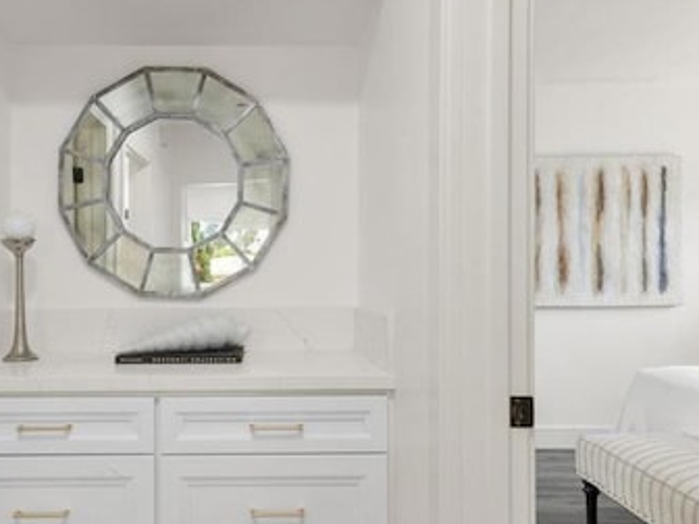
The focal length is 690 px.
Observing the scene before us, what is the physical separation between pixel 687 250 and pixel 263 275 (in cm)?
357

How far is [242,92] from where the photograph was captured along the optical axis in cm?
243

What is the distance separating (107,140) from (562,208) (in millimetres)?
3324

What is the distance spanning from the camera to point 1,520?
5.54 ft

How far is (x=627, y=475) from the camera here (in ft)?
9.38

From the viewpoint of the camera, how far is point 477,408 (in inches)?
52.6

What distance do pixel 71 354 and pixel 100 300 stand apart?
22 cm

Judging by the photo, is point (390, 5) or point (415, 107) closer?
point (415, 107)

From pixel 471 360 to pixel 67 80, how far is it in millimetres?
1791

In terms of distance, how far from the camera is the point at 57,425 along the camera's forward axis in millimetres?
1728

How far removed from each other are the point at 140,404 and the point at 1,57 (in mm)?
1326

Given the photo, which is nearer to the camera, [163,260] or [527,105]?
[527,105]

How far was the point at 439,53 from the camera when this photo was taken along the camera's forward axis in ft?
4.63

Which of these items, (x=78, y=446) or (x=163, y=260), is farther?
(x=163, y=260)

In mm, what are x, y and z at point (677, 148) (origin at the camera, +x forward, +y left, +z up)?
(4961, -2131, 741)

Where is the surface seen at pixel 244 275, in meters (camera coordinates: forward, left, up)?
(2.43, 0.38, -0.05)

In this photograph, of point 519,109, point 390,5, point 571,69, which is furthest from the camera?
point 571,69

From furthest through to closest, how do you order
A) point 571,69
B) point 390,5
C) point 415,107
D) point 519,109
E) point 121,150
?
point 571,69, point 121,150, point 390,5, point 415,107, point 519,109

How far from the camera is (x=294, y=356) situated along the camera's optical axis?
2.30 meters

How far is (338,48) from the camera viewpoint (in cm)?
246

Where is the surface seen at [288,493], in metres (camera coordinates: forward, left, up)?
(1.81, 0.17, -0.62)

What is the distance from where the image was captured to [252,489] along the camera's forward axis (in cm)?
180

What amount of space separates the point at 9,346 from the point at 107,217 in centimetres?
57
